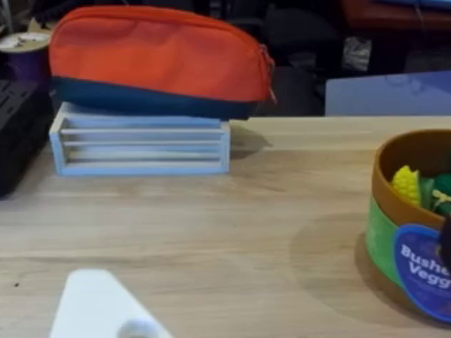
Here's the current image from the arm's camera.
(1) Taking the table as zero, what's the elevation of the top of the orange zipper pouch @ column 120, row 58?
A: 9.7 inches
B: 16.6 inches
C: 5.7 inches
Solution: C: 5.7 inches
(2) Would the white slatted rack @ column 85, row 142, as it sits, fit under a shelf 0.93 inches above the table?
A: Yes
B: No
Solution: B: No
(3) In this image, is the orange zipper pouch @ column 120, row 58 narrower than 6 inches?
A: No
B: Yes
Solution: B: Yes
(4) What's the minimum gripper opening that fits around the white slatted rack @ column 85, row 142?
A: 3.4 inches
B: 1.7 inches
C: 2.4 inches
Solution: C: 2.4 inches
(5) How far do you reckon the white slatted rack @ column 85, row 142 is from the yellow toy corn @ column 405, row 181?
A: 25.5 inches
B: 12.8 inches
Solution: B: 12.8 inches
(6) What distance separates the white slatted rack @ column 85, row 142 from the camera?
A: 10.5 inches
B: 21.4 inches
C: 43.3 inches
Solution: B: 21.4 inches
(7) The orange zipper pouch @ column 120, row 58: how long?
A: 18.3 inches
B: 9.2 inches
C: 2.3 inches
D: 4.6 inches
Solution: B: 9.2 inches
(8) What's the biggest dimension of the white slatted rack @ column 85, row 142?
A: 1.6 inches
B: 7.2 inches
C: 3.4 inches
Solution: B: 7.2 inches
